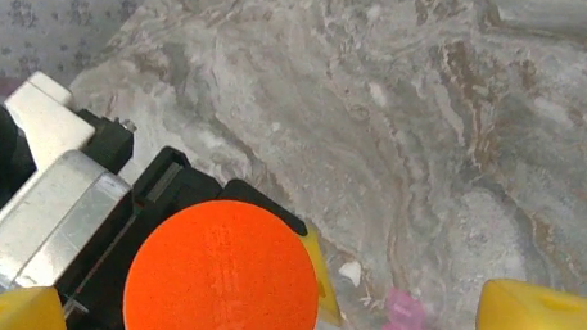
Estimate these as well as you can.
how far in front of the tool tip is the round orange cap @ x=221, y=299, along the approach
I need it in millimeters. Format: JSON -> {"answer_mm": 25}
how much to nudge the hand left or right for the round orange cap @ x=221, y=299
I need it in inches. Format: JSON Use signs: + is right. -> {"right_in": -0.5}
